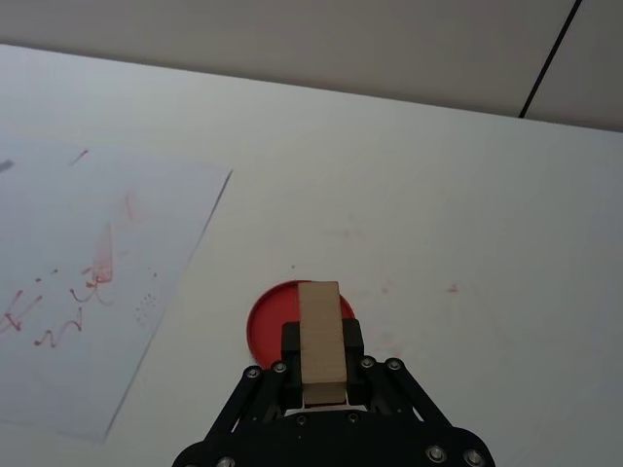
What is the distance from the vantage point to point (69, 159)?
0.31 meters

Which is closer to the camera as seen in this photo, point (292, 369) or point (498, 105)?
point (292, 369)

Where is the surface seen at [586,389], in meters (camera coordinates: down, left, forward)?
(0.094, -0.164, 0.227)

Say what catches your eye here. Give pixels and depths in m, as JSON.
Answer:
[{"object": "stamp", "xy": [321, 321], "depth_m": 0.155}]

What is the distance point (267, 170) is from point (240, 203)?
0.133ft

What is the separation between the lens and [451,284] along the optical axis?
0.26 metres

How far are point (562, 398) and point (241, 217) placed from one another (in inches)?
9.31

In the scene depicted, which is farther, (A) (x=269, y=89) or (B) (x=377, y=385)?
(A) (x=269, y=89)

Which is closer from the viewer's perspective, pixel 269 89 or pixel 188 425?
pixel 188 425

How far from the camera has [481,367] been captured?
0.23m

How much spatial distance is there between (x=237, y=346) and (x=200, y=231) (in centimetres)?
9.2

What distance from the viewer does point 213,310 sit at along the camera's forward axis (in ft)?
0.78

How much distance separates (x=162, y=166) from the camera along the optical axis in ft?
1.02

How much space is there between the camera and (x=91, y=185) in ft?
0.97

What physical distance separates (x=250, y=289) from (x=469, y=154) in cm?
22.8

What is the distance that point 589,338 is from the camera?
0.801ft

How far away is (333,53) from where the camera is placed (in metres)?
0.37

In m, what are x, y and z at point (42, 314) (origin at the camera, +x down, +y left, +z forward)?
(0.049, 0.164, 0.229)
